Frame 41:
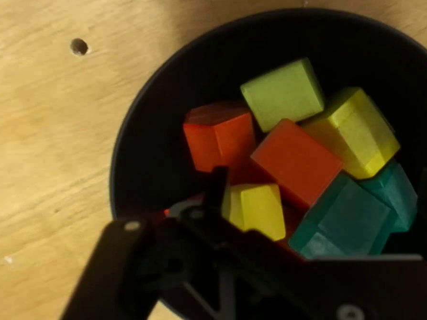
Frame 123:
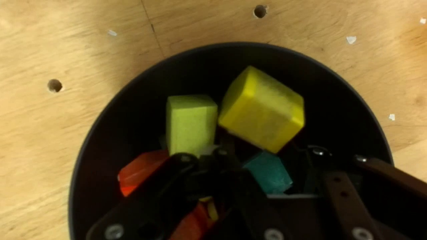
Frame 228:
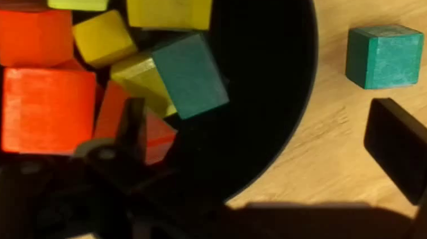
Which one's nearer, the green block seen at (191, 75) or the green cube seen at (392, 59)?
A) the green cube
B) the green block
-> B
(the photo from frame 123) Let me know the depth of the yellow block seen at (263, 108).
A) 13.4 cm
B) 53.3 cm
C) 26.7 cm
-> A
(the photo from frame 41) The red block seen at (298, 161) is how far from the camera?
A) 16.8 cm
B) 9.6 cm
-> A
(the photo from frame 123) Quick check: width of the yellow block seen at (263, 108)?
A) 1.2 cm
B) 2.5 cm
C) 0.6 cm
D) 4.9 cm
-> D
